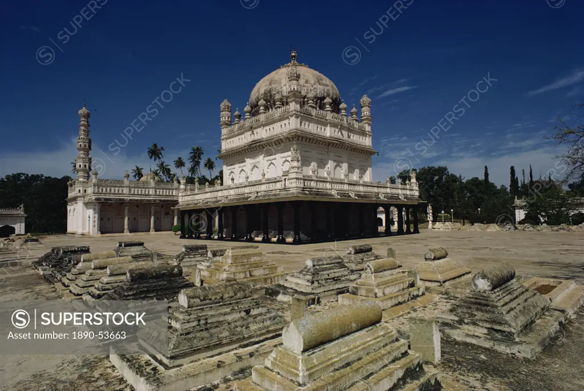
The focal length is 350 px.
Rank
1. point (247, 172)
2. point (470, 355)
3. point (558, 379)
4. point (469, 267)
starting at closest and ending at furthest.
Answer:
point (558, 379), point (470, 355), point (469, 267), point (247, 172)

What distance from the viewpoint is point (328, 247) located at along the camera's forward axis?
2217 cm

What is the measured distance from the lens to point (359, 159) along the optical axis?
121ft

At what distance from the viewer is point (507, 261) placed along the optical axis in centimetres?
1494

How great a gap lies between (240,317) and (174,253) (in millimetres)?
15261

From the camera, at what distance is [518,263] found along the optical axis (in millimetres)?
14250

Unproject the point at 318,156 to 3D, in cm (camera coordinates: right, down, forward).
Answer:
(246, -365, 3238)

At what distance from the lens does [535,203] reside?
161 ft

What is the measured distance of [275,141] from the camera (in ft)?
103

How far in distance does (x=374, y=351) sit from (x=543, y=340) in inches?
139

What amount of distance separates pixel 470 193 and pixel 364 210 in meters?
54.1

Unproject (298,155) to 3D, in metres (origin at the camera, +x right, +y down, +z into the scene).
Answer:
(0.47, -2.85, 24.94)

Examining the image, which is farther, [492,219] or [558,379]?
[492,219]

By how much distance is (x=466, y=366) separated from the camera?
4898mm

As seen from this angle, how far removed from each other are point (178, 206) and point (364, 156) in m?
20.4

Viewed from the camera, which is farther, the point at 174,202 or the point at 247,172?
the point at 174,202

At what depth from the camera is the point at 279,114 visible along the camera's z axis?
31094 millimetres

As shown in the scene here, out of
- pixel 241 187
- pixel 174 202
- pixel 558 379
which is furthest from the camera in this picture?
pixel 174 202

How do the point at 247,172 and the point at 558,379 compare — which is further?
the point at 247,172

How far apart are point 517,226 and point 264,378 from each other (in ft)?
170

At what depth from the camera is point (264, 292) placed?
9688 millimetres

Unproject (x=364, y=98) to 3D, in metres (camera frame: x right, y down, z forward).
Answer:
(8.02, -10.70, 38.56)

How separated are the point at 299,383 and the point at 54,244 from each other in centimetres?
3610
